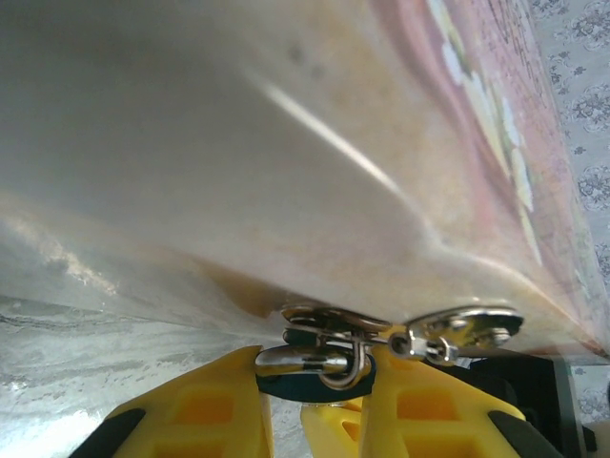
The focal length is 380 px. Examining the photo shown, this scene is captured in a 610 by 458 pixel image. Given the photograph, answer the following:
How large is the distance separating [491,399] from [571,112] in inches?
25.37

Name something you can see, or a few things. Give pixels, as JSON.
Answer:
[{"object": "padlock", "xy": [307, 386]}, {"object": "pink tin", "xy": [287, 172]}]

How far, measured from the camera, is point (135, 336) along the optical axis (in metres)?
0.140

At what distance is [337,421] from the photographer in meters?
0.117

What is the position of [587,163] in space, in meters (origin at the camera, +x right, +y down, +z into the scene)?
(0.416, -0.099, 0.553)

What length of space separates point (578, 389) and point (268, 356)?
698mm

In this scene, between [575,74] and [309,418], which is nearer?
[309,418]

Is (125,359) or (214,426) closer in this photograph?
(214,426)

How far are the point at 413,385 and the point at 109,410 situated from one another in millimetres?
115

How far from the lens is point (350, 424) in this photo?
0.391 ft

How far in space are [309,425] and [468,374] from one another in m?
0.059

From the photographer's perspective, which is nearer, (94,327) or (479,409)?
(479,409)

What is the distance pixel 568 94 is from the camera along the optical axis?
55.6 centimetres

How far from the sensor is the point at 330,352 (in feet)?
0.250

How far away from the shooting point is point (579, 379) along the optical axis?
576 millimetres

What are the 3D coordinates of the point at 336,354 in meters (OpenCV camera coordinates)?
(0.006, 0.025, 0.076)

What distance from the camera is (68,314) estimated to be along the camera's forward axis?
0.121m

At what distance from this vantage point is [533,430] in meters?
0.057
